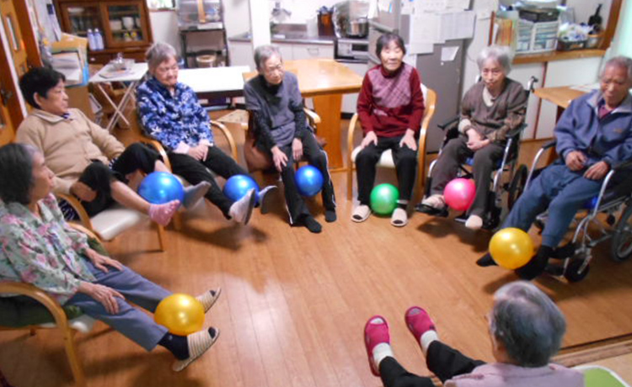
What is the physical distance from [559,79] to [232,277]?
325 centimetres

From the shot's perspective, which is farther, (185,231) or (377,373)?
(185,231)

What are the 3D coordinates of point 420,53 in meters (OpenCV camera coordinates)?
(0.81, -1.10, 3.94)

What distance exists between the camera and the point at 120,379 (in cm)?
214

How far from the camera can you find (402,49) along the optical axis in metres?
3.26

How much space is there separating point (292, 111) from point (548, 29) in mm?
2299

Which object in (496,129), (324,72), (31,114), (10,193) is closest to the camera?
(10,193)

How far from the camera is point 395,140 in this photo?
3.36m

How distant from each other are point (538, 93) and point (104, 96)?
3876 mm

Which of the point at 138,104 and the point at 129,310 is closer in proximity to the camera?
the point at 129,310

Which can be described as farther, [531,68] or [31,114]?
[531,68]

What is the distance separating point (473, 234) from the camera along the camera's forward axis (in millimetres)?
3162

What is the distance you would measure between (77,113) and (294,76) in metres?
1.40

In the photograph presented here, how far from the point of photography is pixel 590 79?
14.1 ft

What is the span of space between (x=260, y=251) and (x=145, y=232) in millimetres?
811

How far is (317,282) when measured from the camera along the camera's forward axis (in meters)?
2.73

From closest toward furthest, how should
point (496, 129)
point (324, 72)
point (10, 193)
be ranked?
1. point (10, 193)
2. point (496, 129)
3. point (324, 72)

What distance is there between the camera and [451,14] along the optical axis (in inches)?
151

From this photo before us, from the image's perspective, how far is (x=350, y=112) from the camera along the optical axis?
5.32 metres

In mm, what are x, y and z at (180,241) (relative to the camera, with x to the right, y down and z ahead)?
(-846, 303, 3154)

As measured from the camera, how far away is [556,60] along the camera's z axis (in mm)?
4176

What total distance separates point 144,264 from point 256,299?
2.51ft

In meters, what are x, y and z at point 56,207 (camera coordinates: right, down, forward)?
(-1.07, 0.06, 2.07)
